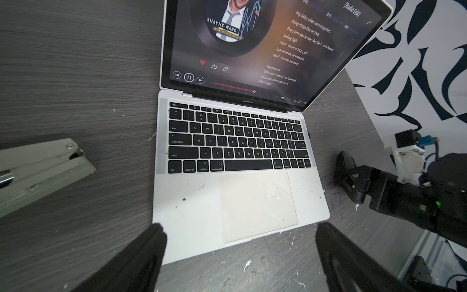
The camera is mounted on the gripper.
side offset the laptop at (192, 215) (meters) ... 0.060 to the left
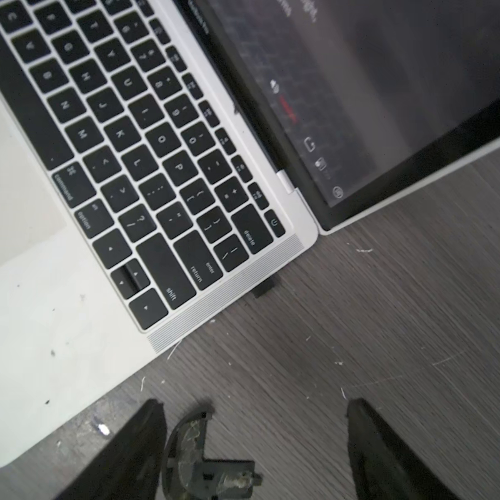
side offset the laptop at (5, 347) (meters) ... 0.136 to the left
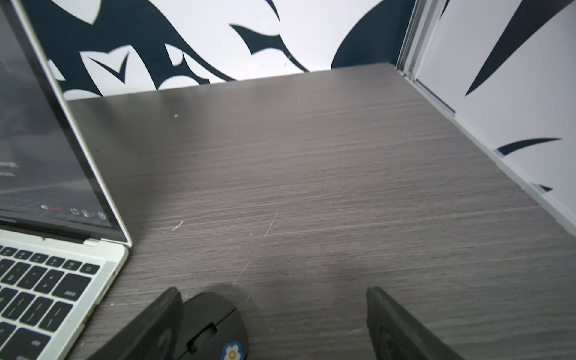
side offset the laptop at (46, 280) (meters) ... 0.193 to the left
